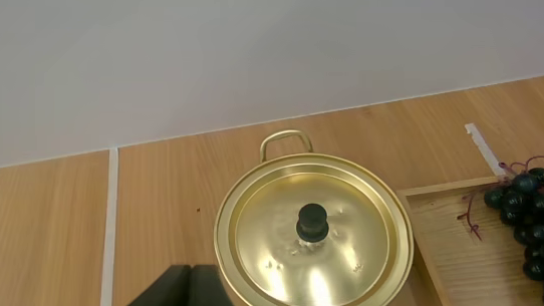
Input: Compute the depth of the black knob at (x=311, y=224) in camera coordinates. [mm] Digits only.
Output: 318
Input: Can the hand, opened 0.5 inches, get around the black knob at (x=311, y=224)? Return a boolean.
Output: false
